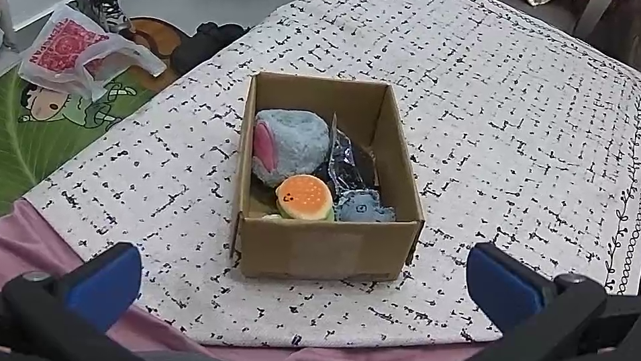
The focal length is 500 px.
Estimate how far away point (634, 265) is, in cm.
49.8
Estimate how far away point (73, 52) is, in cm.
120.9
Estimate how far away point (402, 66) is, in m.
0.724
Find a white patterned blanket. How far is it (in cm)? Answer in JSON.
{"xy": [477, 95], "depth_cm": 69.8}
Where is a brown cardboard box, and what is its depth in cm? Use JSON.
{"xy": [329, 255], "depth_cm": 42.1}
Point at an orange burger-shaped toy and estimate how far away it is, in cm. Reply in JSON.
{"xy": [304, 197], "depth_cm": 45.8}
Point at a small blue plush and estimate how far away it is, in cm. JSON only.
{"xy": [362, 208], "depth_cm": 46.8}
